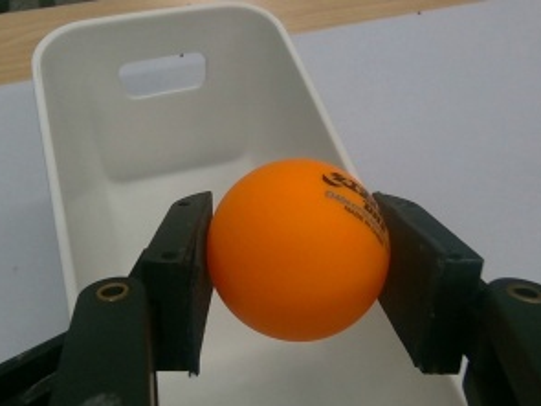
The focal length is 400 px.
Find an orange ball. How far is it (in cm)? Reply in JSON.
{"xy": [298, 236], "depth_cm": 8.1}
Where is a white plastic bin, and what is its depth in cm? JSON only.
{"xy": [178, 103], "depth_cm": 20.8}
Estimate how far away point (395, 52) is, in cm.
31.1
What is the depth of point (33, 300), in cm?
21.5
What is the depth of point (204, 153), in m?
0.241
